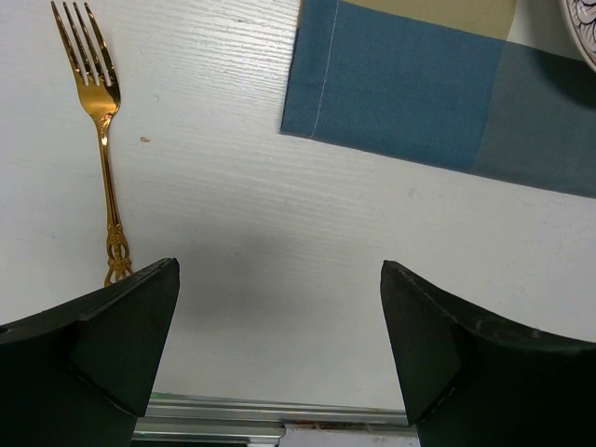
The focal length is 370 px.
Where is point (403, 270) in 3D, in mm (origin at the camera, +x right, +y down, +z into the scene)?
(39, 15, 128)

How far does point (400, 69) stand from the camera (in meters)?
0.255

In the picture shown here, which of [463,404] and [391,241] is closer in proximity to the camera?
[463,404]

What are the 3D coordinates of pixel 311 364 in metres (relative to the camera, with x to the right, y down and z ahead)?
(0.018, 0.120, 0.318)

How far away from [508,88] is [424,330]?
247mm

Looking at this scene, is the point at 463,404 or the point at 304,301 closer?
the point at 463,404

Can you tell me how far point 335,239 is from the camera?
28.8cm

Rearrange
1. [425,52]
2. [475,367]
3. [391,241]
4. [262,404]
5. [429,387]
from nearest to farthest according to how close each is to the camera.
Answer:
1. [475,367]
2. [429,387]
3. [425,52]
4. [391,241]
5. [262,404]

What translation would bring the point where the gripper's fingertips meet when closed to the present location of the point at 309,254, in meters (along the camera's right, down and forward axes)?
(0.020, 0.005, 0.139)

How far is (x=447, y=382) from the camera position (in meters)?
0.084

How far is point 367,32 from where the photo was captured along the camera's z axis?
9.69 inches

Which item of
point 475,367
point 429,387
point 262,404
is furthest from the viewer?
point 262,404

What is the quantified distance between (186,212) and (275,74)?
116 mm

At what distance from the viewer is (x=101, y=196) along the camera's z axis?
0.847 feet

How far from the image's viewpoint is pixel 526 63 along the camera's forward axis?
0.264 metres

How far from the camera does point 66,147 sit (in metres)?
0.247

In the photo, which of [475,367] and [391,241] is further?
[391,241]

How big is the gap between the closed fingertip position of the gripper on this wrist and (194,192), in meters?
0.139

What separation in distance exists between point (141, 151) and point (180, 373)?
18.4cm

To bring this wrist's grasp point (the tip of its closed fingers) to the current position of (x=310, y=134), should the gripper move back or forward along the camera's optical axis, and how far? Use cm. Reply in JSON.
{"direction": "forward", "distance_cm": 11.1}

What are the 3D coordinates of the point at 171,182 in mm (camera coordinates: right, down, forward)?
(-85, -32, 261)

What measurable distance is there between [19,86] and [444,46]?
286mm

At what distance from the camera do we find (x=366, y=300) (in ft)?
1.004

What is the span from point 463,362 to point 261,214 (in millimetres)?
211

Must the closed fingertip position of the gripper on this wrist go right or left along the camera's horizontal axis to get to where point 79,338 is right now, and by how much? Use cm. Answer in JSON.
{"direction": "left", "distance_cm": 4.3}

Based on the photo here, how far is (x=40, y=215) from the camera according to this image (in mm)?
257

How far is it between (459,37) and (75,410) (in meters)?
0.296
